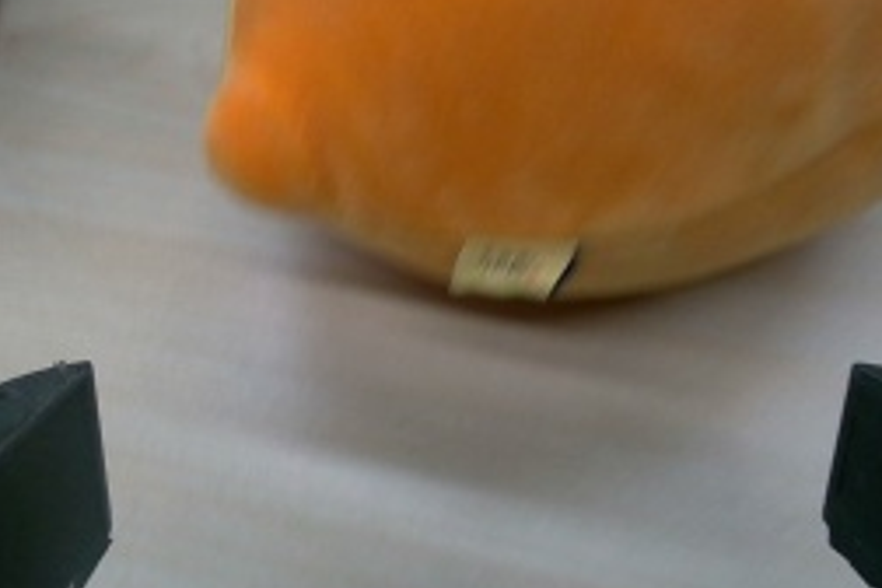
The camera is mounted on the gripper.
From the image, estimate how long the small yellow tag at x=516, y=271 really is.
1.8 centimeters

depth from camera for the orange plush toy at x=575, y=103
10.6 centimeters

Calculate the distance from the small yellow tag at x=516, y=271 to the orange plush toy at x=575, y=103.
2.7 centimeters

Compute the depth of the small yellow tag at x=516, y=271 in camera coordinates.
12.0 centimeters

